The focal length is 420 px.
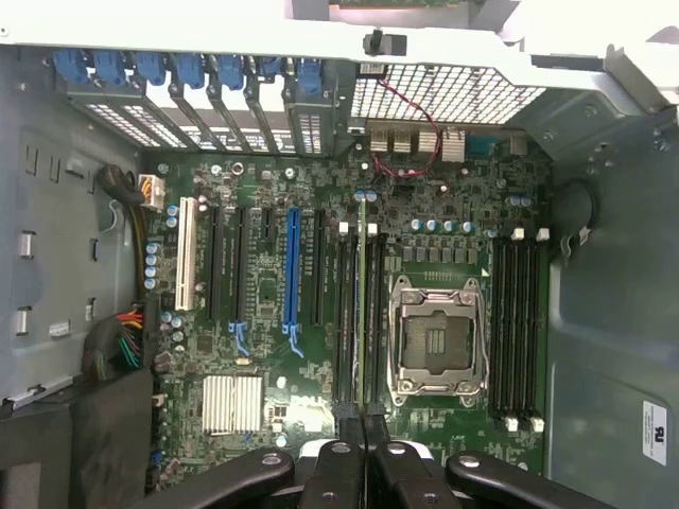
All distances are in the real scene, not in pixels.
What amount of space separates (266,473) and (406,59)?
176 millimetres

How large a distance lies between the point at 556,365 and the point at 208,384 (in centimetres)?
27.5

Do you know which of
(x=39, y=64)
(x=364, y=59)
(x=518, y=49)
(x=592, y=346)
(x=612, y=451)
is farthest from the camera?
(x=518, y=49)

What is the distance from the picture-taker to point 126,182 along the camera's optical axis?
28.4cm

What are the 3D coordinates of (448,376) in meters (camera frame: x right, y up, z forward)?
(0.087, -0.094, 0.332)

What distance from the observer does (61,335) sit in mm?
239

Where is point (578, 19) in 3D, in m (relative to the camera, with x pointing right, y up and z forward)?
(0.212, 0.212, 0.364)

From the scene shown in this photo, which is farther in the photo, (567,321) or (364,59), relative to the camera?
(567,321)

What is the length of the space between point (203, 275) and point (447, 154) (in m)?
0.21

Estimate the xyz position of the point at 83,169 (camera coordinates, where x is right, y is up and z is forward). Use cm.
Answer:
(-15.8, 5.6, 25.6)

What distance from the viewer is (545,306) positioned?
13.36 inches

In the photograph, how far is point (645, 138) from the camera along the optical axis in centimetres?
23.1

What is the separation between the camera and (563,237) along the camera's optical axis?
0.32m

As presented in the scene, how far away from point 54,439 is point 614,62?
333 mm

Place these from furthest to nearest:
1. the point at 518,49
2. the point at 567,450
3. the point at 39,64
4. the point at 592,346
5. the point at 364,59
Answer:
the point at 518,49 > the point at 567,450 > the point at 592,346 > the point at 39,64 > the point at 364,59

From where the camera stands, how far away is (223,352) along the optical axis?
33.1 centimetres

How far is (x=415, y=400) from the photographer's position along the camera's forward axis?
334mm

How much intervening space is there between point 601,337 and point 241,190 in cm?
28.3

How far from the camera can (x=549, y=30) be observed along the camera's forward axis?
1.190 ft

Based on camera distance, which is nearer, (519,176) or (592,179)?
(592,179)

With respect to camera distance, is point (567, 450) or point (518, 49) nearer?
point (567, 450)

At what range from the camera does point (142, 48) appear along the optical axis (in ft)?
0.60

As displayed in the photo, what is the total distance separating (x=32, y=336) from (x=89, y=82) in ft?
0.46
